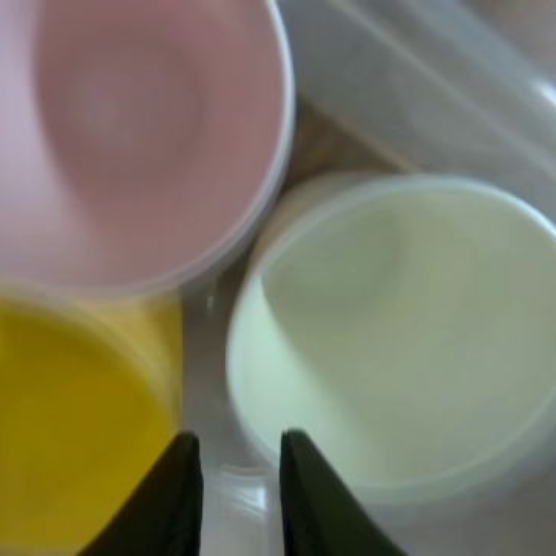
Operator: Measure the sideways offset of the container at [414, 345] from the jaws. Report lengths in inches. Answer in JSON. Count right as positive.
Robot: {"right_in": 2.4}
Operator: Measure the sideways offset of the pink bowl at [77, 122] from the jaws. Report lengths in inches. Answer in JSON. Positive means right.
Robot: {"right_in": -2.2}
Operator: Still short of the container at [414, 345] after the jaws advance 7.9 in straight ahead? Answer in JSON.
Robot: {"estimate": false}
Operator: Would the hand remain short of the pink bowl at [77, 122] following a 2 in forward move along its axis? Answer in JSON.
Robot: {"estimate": true}
